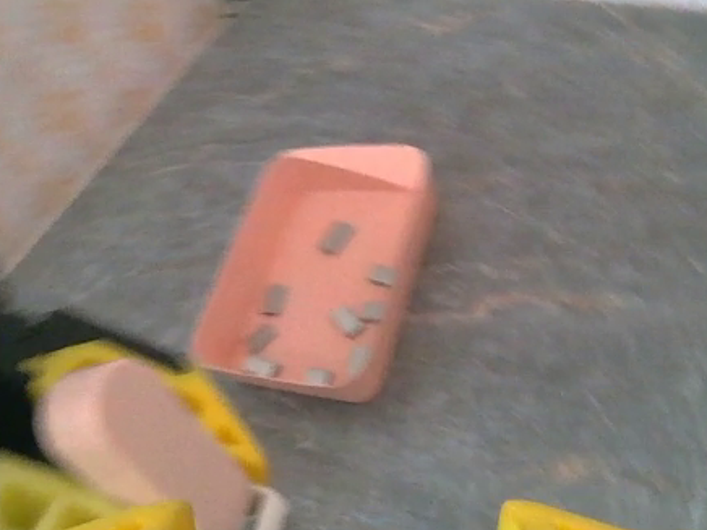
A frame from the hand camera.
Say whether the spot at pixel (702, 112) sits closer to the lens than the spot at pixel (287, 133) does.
yes

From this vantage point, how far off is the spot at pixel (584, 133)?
44.7 centimeters

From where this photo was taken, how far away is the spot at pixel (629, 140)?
43.0 centimeters

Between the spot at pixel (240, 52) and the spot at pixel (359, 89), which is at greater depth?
the spot at pixel (240, 52)

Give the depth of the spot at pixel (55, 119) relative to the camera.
69.3 centimeters

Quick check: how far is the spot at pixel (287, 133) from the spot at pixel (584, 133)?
25.4 centimeters

